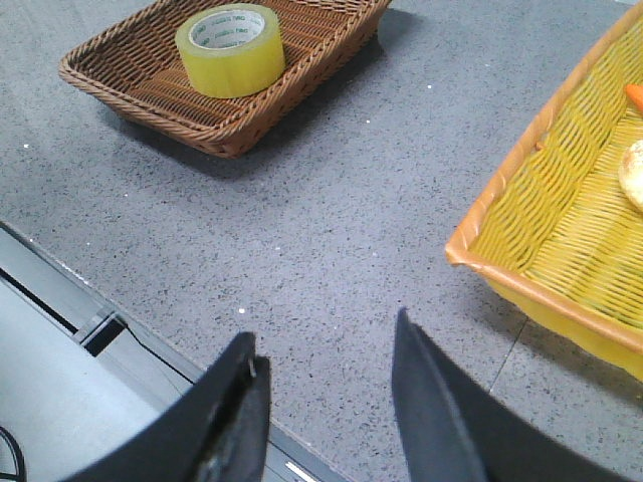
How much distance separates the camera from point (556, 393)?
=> ~314 mm
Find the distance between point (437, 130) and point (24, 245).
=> ~406 mm
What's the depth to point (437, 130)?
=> ~488 mm
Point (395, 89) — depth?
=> ~537 mm
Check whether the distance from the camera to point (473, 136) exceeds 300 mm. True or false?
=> True
